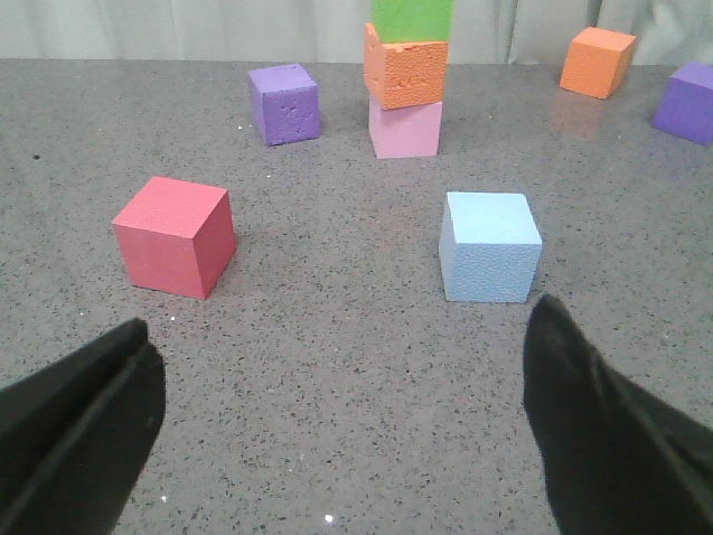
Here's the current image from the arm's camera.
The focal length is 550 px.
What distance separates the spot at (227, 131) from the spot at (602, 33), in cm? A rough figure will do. ~47 cm
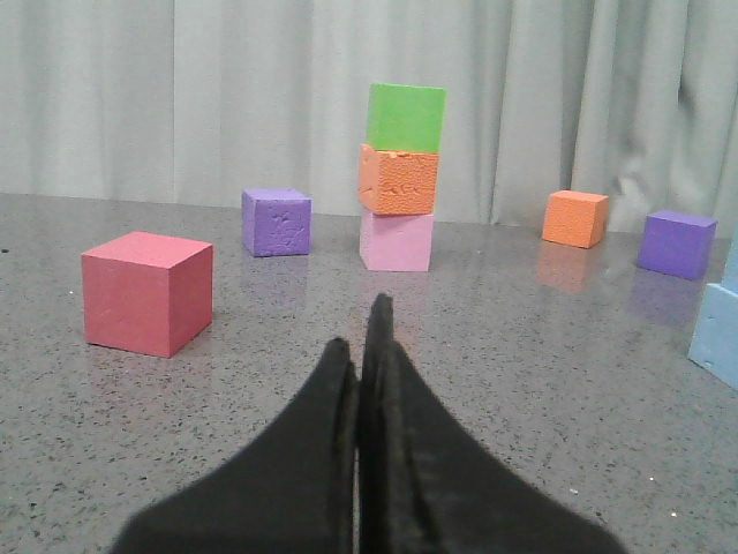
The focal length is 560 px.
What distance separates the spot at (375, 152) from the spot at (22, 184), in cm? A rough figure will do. ~53 cm
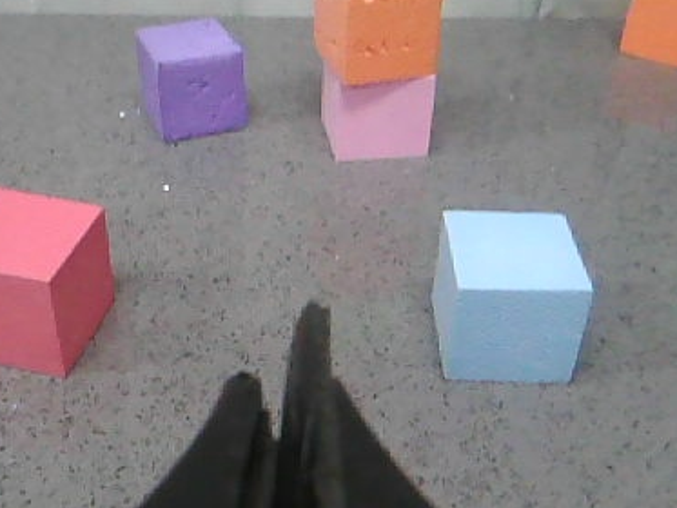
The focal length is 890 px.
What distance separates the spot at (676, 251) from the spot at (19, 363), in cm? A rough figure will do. ~36 cm
